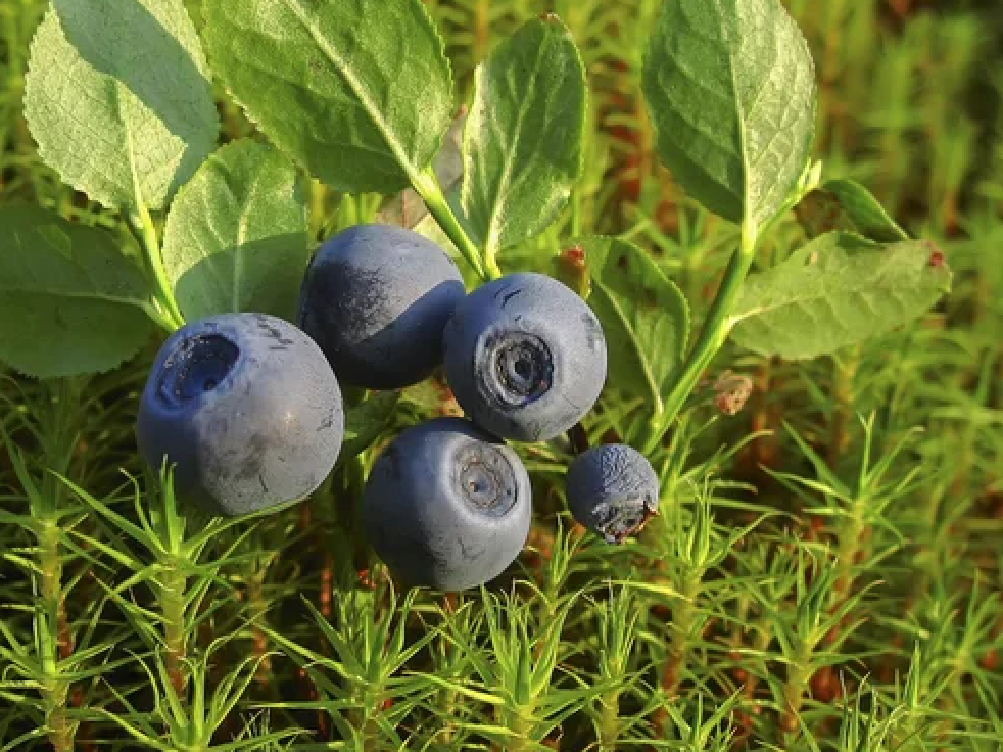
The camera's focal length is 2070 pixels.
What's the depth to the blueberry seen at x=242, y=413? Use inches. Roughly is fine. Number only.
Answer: 3
